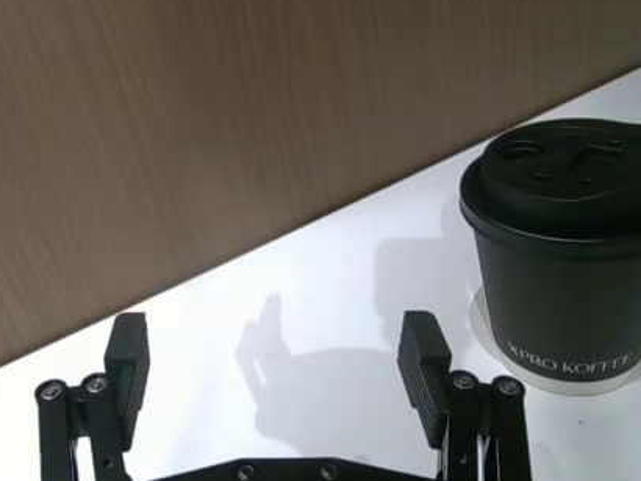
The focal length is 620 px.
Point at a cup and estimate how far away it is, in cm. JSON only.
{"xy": [577, 275], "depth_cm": 22.7}
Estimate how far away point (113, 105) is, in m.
0.350
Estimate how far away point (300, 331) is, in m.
0.350
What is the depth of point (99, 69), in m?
0.339
